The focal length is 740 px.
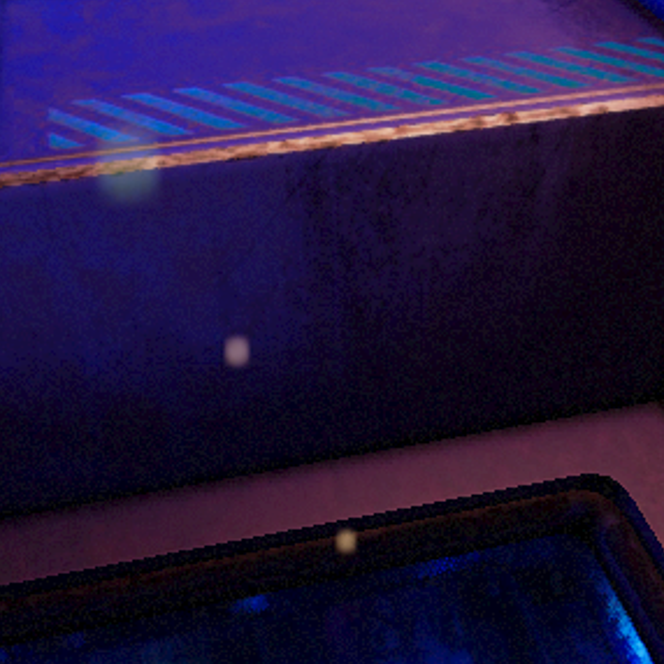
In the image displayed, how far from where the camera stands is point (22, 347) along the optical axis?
1.11 metres

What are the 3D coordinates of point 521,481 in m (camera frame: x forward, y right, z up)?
(1.32, 0.34, -0.28)

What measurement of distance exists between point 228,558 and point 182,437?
0.76ft

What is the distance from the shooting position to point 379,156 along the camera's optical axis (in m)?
1.13

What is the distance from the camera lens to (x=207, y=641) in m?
1.25

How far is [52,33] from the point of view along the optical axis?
1344 mm

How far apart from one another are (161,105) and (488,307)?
0.61 meters

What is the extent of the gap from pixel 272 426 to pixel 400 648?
0.46m

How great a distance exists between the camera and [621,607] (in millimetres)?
1327

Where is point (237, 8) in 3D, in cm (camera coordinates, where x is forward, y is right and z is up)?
(143, -17, 56)

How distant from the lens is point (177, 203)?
3.55ft

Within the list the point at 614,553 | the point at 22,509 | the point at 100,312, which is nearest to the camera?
the point at 100,312

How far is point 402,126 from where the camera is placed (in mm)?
1130

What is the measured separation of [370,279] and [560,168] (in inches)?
13.0

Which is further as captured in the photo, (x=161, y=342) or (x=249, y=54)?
(x=249, y=54)

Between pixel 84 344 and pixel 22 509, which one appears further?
pixel 22 509

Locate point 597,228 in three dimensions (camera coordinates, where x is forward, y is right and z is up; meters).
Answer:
(1.27, 0.43, 0.15)

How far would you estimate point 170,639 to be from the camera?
1.25 m

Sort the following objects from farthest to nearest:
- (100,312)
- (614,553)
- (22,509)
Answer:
(614,553) > (22,509) > (100,312)

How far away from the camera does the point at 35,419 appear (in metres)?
1.16

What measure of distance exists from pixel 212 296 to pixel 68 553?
1.61 feet

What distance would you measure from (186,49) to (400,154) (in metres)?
0.43
